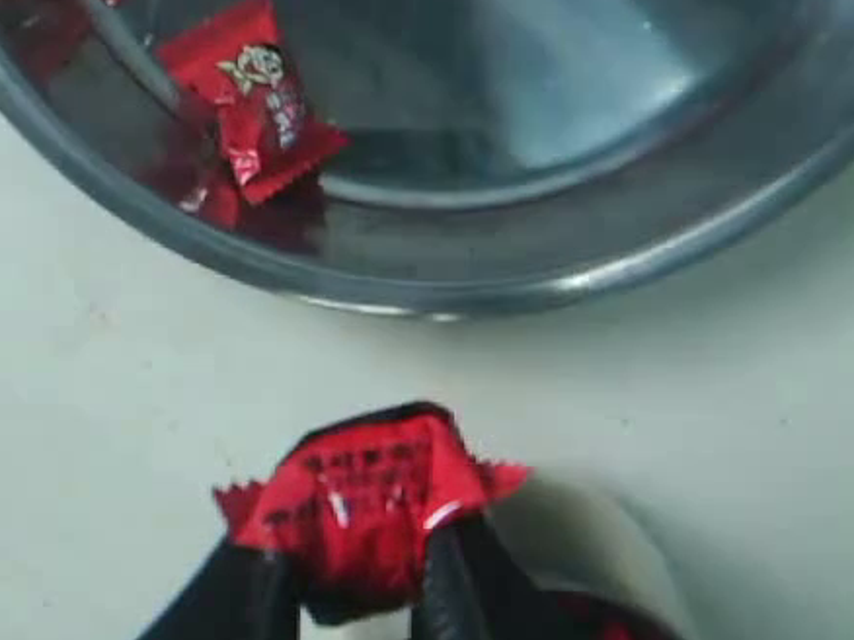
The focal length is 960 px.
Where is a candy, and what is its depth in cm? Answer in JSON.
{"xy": [367, 502], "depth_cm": 9.8}
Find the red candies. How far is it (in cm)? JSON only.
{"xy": [258, 90], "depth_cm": 21.4}
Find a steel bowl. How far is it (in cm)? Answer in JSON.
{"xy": [529, 274], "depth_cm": 19.8}
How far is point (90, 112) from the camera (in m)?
0.21
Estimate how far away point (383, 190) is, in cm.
22.7
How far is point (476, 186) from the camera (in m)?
0.23
